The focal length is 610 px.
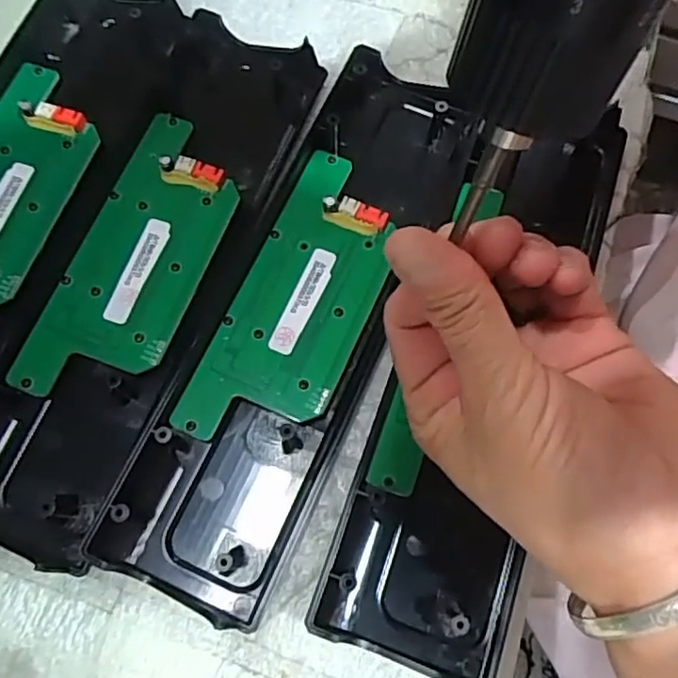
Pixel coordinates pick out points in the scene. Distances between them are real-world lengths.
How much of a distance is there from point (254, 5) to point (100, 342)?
195mm

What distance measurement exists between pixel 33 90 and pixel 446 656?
30.2cm

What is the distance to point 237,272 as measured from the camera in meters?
0.261

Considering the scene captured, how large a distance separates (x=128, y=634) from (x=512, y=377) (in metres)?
0.173

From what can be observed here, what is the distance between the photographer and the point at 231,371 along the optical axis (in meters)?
0.245

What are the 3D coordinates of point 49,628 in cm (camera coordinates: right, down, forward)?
(-10.8, 10.8, 22.6)

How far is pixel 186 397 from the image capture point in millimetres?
242

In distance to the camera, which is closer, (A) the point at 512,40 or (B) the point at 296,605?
(A) the point at 512,40

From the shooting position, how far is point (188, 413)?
0.788 ft

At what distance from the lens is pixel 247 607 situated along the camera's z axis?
8.72 inches

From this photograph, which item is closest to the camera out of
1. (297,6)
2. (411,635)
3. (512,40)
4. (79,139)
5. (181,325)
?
(512,40)

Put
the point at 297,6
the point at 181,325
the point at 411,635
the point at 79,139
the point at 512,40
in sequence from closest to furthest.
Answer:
the point at 512,40, the point at 411,635, the point at 181,325, the point at 79,139, the point at 297,6

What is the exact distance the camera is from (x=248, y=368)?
0.246 meters

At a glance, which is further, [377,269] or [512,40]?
[377,269]

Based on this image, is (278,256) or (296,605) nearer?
(296,605)

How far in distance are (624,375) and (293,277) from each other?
13.6 cm

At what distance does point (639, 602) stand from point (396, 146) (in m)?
0.219

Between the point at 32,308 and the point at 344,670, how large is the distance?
0.188 metres

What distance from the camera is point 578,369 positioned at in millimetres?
187

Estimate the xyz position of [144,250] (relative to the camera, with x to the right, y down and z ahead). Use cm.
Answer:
(-8.4, -3.8, 26.2)

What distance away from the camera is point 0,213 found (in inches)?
10.53

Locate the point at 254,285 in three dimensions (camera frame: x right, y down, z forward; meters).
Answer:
(-0.036, -0.023, 0.259)

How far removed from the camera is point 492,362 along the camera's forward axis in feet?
0.503
